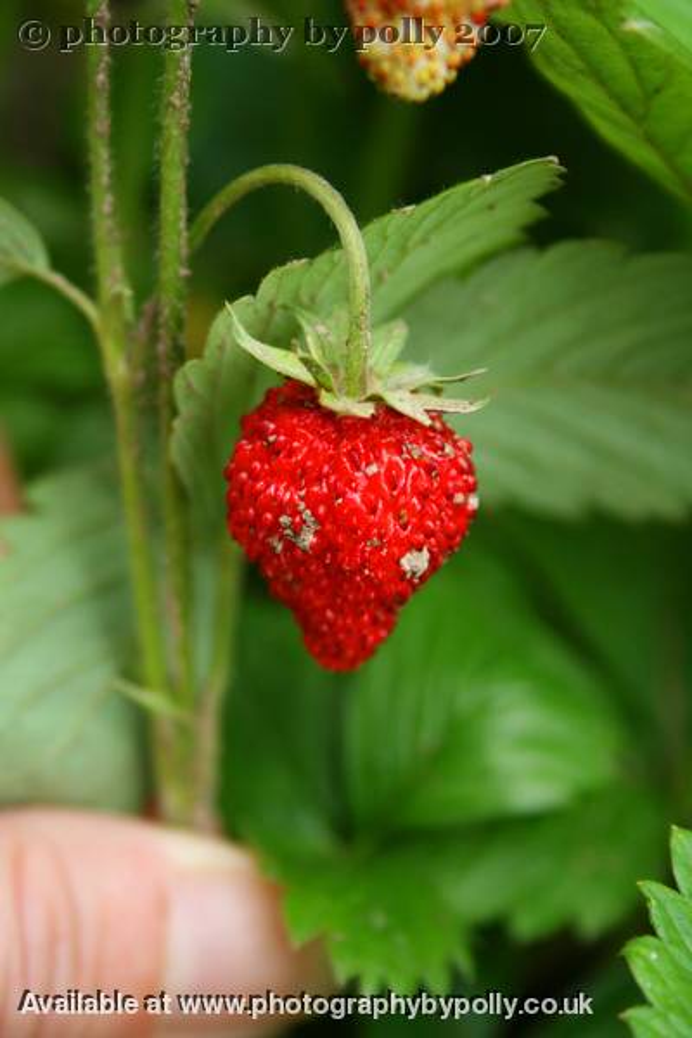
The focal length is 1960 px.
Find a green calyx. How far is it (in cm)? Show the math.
Location: (379, 376)
Endpoints: (234, 331), (483, 403)
Span in the image = √((483 − 234)² + (403 − 331)²) = 259 px
True span ≈ 1.5 cm
Depth = focal length × true span ÷ span in the image = 1960 × 1.5 ÷ 259 = 11.4 cm
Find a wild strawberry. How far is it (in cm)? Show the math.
Location: (346, 492)
Endpoints: (336, 333), (350, 668)
Span in the image = √((350 − 336)² + (668 − 333)²) = 335 px
True span ≈ 2.0 cm
Depth = focal length × true span ÷ span in the image = 1960 × 2.0 ÷ 335 = 11.7 cm
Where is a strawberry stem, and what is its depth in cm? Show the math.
Location: (346, 243)
Endpoints: (253, 170), (367, 391)
Span in the image = √((367 − 253)² + (391 − 170)²) = 249 px
True span ≈ 1.4 cm
Depth = focal length × true span ÷ span in the image = 1960 × 1.4 ÷ 249 = 11.0 cm
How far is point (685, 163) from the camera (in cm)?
12.3
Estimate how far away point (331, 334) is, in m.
0.117
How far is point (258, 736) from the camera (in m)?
0.171
